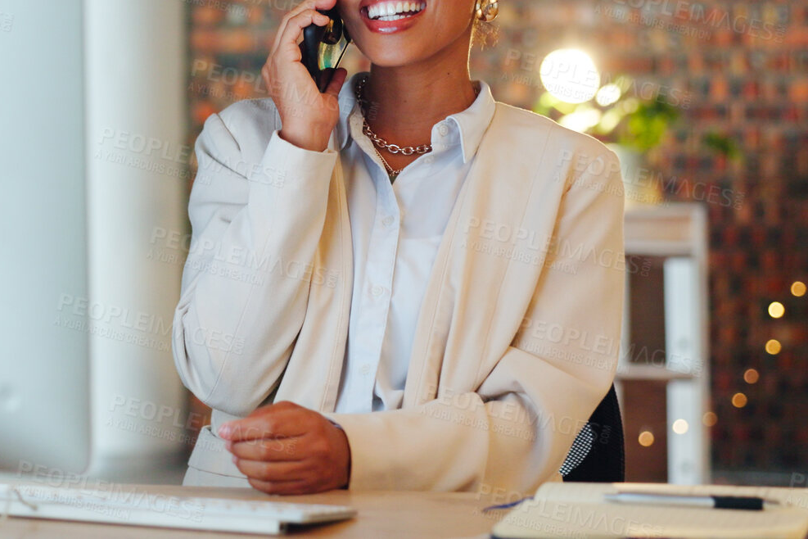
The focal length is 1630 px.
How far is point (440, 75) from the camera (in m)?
1.761
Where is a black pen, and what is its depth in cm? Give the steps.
Location: (688, 501)
Edge pixels: (604, 496), (762, 505)
Span in pixels = sqrt((762 - 604)^2 + (505 - 496)^2) = 158 px
Actual span: about 11.0 cm
Distance = focal length * actual span / span in pixels = 1630 * 11.0 / 158 = 113.5 cm
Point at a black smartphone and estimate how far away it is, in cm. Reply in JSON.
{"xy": [326, 44], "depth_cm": 173.1}
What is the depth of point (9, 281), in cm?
106.0
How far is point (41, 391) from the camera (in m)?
1.072
